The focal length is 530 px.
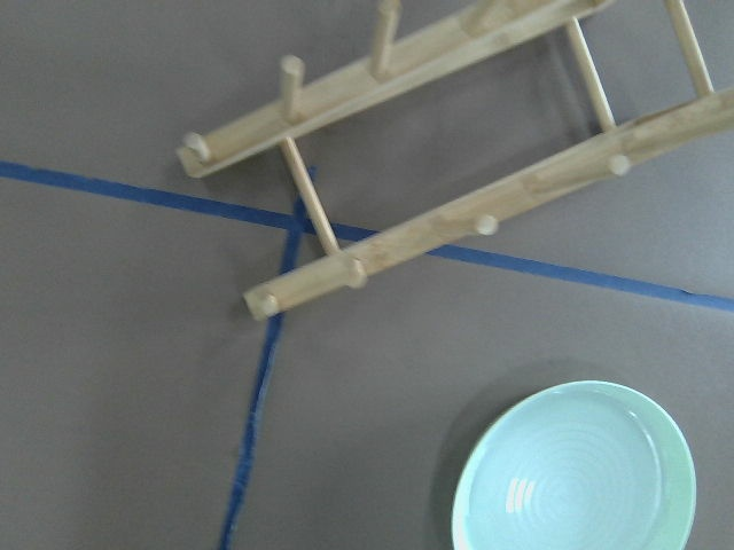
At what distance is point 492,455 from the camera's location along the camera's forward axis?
382mm

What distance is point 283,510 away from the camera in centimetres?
36.3

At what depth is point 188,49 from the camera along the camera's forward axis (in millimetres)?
344

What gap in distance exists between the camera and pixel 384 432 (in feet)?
1.22

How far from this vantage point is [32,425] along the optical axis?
1.106 feet

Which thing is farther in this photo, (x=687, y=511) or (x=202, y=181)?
(x=687, y=511)

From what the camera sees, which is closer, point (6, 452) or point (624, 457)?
point (6, 452)

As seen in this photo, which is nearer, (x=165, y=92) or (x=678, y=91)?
(x=165, y=92)

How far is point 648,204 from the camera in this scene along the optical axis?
39.8 cm

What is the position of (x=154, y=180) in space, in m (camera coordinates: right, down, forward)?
(-0.137, -0.063, 0.343)

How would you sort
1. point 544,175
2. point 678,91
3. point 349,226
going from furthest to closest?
point 678,91 → point 349,226 → point 544,175

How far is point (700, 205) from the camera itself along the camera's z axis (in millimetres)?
405

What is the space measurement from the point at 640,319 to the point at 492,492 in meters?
0.17

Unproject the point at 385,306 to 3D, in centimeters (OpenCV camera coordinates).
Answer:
(1.3, 2.0, 37.0)

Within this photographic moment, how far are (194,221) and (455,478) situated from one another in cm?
25.4

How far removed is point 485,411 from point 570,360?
0.247 ft

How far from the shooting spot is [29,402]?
0.34m

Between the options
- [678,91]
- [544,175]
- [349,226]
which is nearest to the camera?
[544,175]

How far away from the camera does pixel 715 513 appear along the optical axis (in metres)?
0.42

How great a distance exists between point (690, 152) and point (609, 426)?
0.706 feet

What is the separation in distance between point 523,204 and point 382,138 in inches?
4.11

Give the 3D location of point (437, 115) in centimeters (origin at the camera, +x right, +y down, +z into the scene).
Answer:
(4.8, -11.3, 36.9)

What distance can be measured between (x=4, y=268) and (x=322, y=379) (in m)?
0.21
